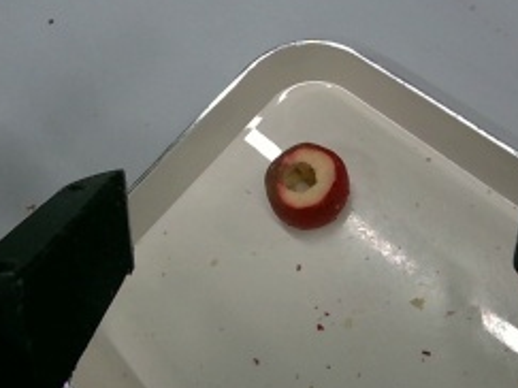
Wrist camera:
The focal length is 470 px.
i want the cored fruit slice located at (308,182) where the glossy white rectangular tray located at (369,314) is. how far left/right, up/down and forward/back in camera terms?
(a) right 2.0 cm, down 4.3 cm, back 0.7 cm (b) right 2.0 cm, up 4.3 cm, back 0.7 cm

(a) right 2.0 cm, down 4.3 cm, back 0.7 cm

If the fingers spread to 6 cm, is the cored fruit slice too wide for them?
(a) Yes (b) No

(b) No

